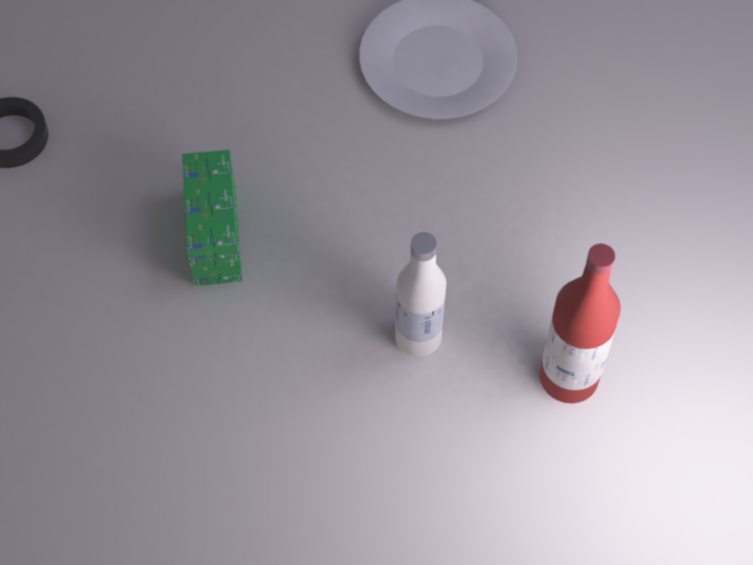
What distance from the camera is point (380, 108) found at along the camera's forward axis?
6.707 feet

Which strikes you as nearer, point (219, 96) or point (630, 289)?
point (630, 289)

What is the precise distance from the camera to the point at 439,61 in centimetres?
208.2

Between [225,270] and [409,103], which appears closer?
[225,270]

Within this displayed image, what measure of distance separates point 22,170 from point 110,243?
0.177 metres

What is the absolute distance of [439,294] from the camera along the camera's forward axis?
1730 mm

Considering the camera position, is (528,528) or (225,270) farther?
(225,270)

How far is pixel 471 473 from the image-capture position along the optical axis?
1768 mm

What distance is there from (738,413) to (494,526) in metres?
0.347

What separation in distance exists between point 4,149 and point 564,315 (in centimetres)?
84.5

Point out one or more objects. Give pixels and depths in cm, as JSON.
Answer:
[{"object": "bottle", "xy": [581, 330], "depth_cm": 165.2}]

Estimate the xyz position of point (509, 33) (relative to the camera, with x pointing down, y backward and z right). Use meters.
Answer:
(-0.362, -2.091, 0.193)

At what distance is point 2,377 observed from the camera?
72.15 inches

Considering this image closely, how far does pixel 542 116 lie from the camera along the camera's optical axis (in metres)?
2.038

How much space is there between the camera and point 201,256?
183.7 centimetres

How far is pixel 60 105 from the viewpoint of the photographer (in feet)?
6.713

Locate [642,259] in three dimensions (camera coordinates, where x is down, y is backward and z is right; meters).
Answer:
(-0.031, -1.921, 0.355)

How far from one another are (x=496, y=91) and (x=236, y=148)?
377mm
